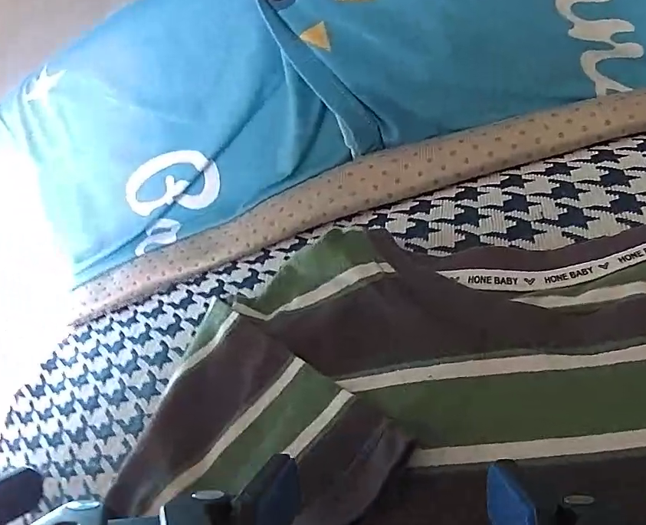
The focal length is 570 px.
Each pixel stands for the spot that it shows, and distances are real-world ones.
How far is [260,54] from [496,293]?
207mm

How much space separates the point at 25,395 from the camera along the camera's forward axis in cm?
36.4

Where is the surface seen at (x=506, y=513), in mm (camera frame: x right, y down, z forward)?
(36, 50, 102)

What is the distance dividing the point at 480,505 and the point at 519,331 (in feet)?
0.218

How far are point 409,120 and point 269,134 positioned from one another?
8.7cm

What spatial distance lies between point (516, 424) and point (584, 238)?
95 millimetres

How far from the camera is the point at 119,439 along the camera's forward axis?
27.3 cm

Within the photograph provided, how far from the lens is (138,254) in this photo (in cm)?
39.2

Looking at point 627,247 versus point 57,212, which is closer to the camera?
point 627,247

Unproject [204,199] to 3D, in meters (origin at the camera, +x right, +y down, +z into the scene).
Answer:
(-0.079, -0.043, 0.375)

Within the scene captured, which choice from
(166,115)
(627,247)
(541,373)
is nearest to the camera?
(541,373)

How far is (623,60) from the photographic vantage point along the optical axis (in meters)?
0.273

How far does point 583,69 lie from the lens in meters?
0.282

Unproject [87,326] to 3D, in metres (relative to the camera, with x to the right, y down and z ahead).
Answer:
(-0.173, 0.042, 0.391)

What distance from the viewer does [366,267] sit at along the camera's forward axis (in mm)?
244

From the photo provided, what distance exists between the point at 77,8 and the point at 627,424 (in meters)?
1.225

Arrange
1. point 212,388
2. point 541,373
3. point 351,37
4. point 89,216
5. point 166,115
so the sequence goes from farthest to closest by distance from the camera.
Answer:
point 89,216, point 166,115, point 351,37, point 212,388, point 541,373

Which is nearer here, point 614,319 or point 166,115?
point 614,319

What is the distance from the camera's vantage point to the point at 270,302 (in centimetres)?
26.5

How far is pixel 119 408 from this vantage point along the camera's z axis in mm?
293

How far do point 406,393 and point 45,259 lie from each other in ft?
1.165

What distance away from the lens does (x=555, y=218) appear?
0.240m

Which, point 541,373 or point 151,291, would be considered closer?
point 541,373
